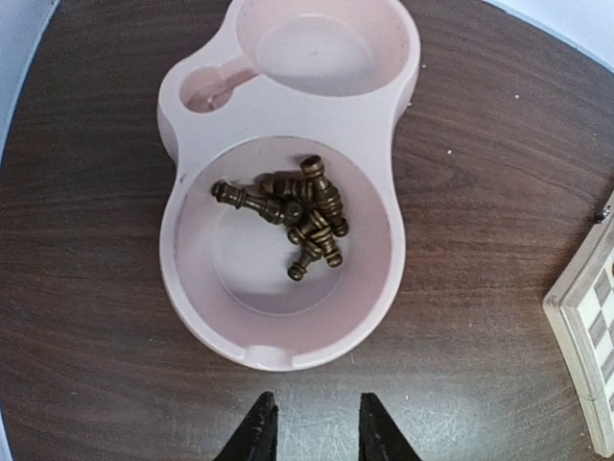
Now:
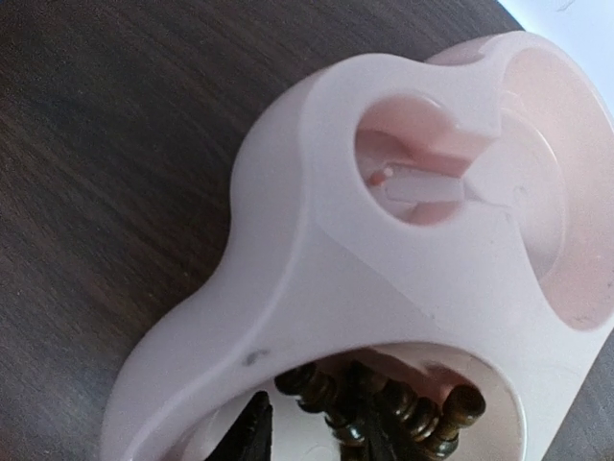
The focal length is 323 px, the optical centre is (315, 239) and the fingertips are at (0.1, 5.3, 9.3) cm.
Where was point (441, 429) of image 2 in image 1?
[315, 186]
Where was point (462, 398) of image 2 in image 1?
[306, 162]
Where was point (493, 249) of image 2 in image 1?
[257, 93]
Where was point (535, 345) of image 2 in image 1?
[316, 115]
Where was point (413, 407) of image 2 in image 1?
[294, 185]
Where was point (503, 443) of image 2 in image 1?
[352, 173]
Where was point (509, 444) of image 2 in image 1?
[355, 171]
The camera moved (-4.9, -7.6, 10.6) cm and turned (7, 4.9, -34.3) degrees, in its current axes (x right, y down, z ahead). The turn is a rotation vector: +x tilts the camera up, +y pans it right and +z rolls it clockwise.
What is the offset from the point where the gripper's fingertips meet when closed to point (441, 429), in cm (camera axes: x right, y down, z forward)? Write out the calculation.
Same point in image 1: (315, 186)
Lens distortion: too large to triangulate
Estimated depth ≈ 9.3 cm
Right of the camera ≈ 4.4 cm
Down from the camera ≈ 6.6 cm
Offset = (right, down, depth) − fingertips = (4.4, 6.6, 9.3) − (0.1, 5.3, 9.3) = (4.3, 1.3, 0.0) cm
Would closing now pinch that exact spot? maybe
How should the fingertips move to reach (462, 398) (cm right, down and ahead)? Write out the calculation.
Same point in image 1: (306, 162)
Lens distortion: too large to triangulate
Estimated depth ≈ 8.9 cm
Right of the camera ≈ 4.8 cm
Down from the camera ≈ 5.2 cm
Offset = (right, down, depth) − fingertips = (4.8, 5.2, 8.9) − (0.1, 5.3, 9.3) = (4.7, -0.1, -0.4) cm
Would closing now pinch that exact spot? maybe
